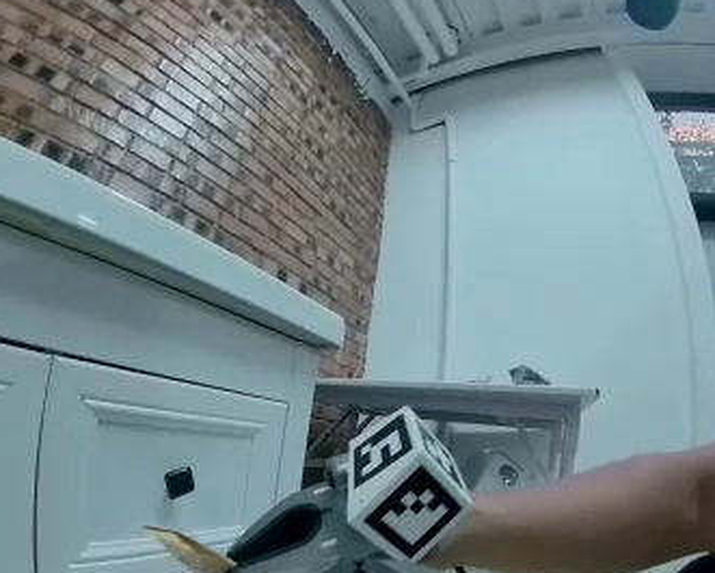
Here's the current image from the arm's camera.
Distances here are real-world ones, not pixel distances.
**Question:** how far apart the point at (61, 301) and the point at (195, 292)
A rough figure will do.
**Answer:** 14 cm

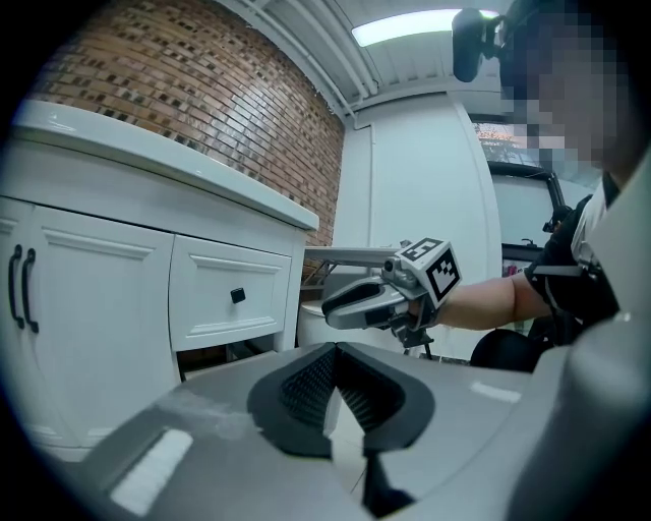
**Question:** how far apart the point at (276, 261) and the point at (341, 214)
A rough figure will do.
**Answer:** 113 cm

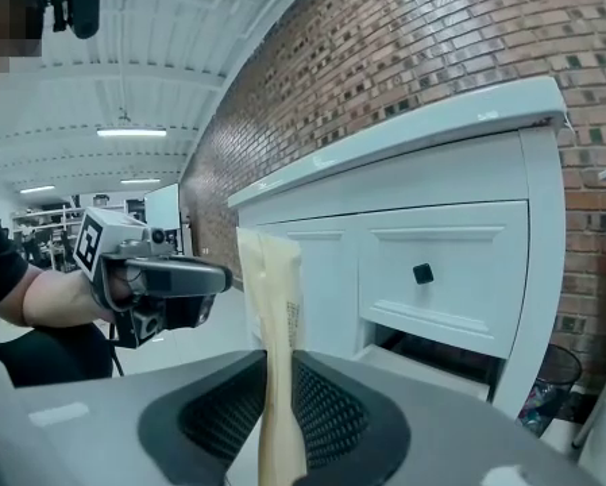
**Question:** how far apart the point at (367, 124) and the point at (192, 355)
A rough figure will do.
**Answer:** 145 cm

